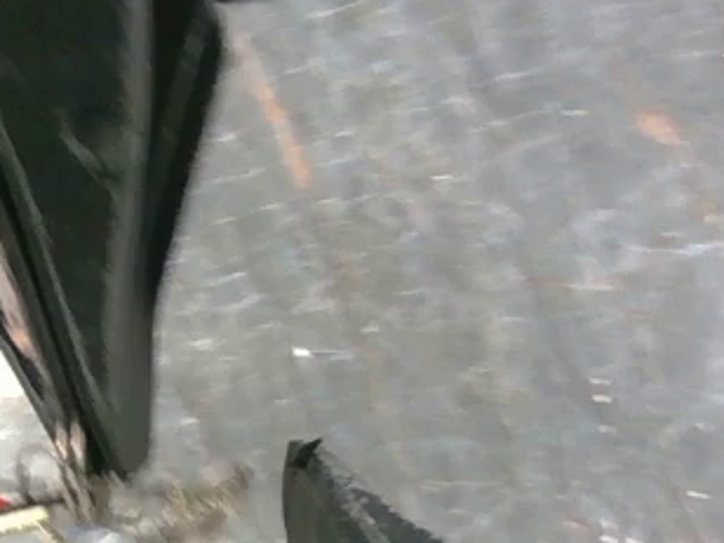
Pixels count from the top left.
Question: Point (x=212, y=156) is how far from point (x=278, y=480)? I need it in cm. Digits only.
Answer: 15.4

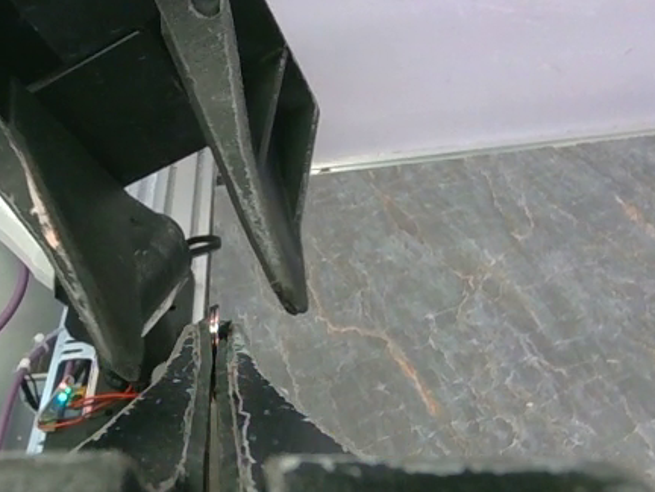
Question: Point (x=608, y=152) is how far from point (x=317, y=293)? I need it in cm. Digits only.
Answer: 32.4

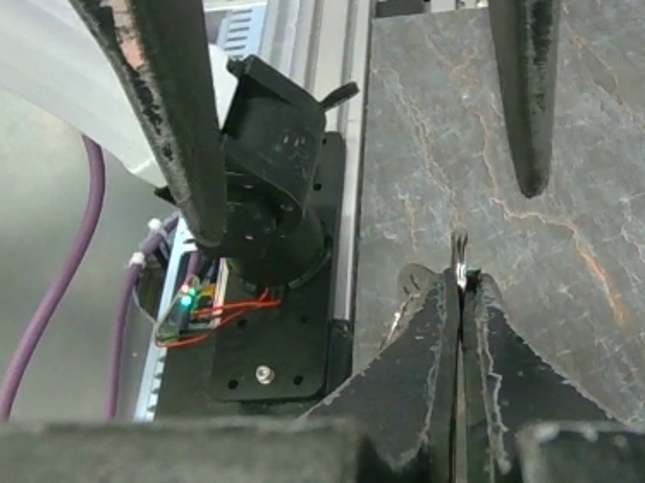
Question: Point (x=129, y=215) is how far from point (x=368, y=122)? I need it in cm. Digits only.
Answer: 18.3

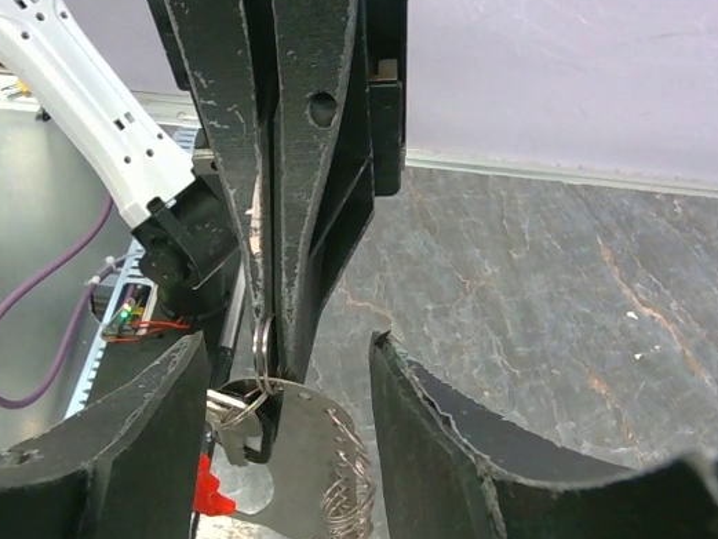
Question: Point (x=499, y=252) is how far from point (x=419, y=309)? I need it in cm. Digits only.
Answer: 12.0

